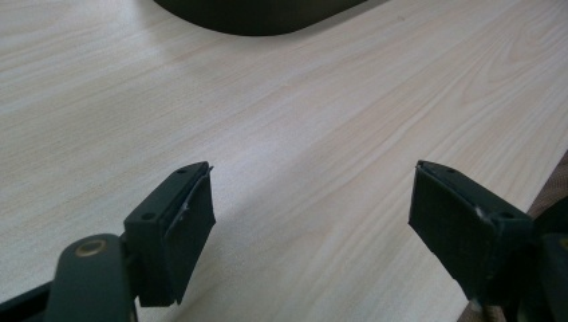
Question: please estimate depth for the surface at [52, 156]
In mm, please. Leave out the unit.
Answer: 124

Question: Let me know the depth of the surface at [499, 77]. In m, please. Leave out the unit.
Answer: 0.223

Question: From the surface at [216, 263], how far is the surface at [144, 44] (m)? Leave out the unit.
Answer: 0.123

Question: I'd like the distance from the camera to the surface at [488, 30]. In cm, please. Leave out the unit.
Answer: 24.9

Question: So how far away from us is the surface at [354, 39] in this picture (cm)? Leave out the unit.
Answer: 20.2

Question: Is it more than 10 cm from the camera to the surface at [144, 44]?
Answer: Yes.

